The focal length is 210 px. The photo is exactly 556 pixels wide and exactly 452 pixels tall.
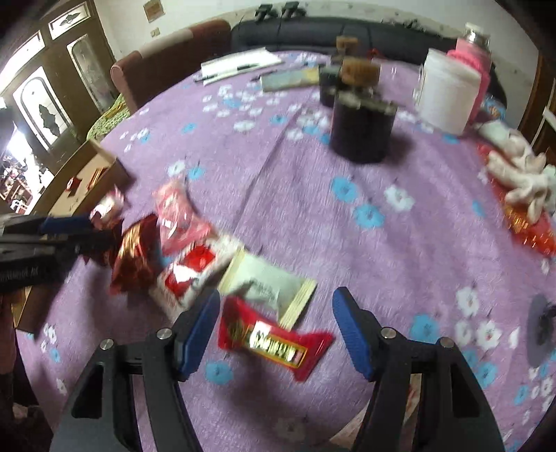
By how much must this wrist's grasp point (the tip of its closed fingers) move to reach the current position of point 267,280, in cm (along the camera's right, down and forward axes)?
(-0.7, -0.9, -0.3)

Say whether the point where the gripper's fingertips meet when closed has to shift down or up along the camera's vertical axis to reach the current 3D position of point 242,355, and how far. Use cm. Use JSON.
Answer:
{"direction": "down", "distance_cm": 4.0}

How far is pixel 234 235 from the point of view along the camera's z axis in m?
0.162

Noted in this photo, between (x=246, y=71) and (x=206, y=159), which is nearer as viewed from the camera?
(x=206, y=159)

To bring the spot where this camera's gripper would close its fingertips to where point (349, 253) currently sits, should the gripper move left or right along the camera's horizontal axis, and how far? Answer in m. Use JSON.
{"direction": "right", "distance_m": 0.049}

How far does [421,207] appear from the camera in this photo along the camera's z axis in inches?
5.87

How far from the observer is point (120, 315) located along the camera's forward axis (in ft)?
0.453

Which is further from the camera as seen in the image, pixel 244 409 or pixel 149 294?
pixel 149 294

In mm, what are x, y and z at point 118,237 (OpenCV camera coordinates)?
(-146, 3, 159)

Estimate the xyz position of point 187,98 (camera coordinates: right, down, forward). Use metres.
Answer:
(-0.176, -0.266, 0.331)

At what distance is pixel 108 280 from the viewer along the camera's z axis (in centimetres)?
15.7

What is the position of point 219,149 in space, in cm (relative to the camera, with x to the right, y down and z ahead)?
(-6.3, -9.3, 21.8)

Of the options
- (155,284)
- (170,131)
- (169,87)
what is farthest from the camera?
(169,87)

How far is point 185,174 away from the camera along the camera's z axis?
0.207m

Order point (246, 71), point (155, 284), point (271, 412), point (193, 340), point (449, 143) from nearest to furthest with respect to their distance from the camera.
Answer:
point (193, 340), point (271, 412), point (155, 284), point (449, 143), point (246, 71)

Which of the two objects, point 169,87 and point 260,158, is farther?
point 169,87

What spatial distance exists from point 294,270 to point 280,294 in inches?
0.93

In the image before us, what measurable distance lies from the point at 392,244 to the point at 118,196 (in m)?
0.277

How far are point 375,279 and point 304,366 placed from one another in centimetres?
7.2

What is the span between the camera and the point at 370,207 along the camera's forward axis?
15.7 centimetres

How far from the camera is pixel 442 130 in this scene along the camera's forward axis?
0.653ft

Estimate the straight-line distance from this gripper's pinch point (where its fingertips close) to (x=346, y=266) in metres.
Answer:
0.049

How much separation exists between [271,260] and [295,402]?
9.8 cm

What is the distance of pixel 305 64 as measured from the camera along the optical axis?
13.21 inches

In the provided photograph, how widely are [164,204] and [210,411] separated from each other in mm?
166

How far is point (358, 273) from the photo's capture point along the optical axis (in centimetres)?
13.5

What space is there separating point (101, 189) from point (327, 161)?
10.12 inches
